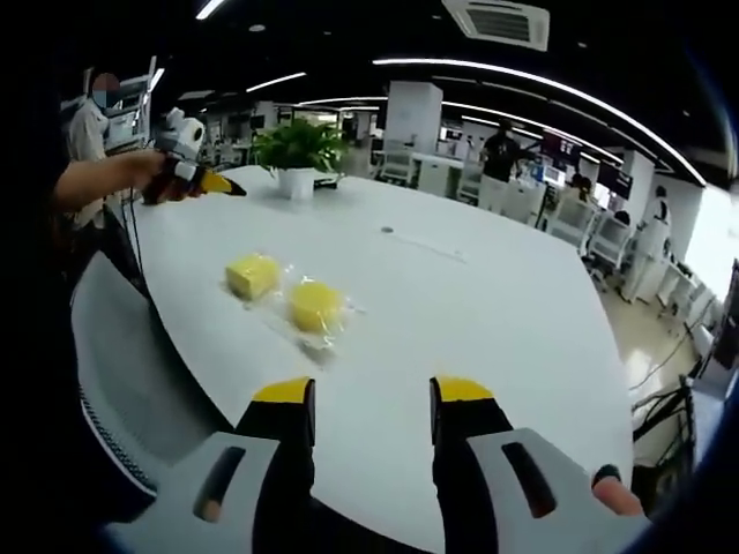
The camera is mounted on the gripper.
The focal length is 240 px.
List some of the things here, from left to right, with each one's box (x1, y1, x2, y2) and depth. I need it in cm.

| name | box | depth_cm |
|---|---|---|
| gray chair | [219, 143, 244, 167] | 468.4 |
| yellow sponge | [226, 254, 279, 300] | 38.4 |
| computer monitor | [249, 115, 266, 130] | 444.9 |
| green potted plant | [253, 118, 345, 199] | 75.3 |
| yellow sponge | [290, 282, 342, 335] | 33.8 |
| gray chair | [379, 150, 415, 187] | 325.7 |
| white cabinet | [418, 160, 449, 197] | 302.2 |
| gray chair | [456, 163, 483, 205] | 292.9 |
| computer monitor | [543, 166, 566, 188] | 239.9 |
| gray chair | [547, 194, 598, 255] | 173.2 |

